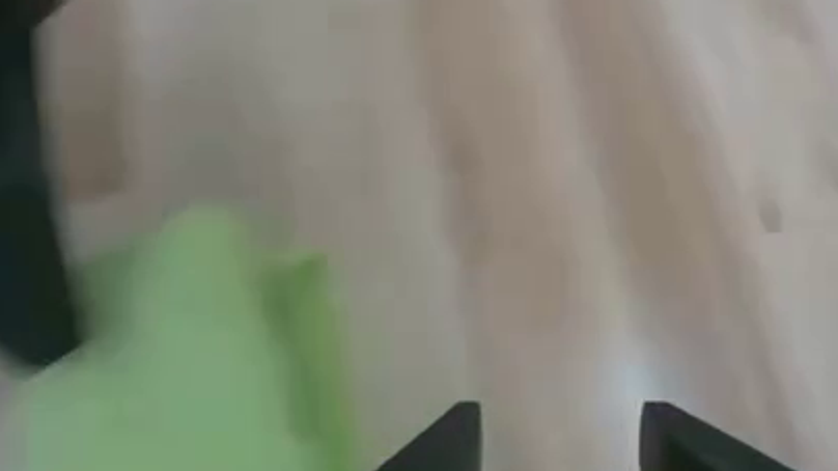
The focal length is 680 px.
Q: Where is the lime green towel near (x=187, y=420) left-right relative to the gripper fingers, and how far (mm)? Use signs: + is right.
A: -90
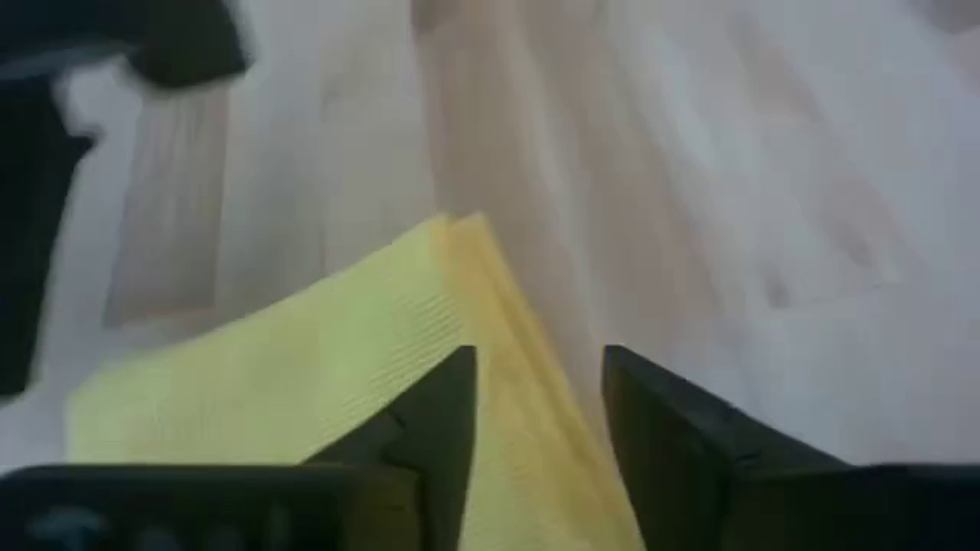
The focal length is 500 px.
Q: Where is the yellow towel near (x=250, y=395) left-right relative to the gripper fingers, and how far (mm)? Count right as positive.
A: -87
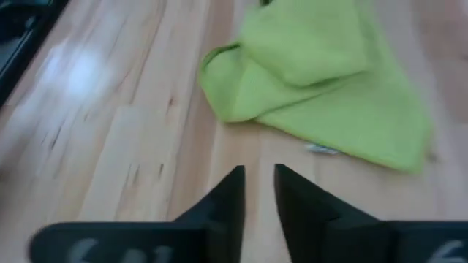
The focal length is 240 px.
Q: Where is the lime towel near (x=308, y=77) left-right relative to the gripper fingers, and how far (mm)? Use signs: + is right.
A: +47
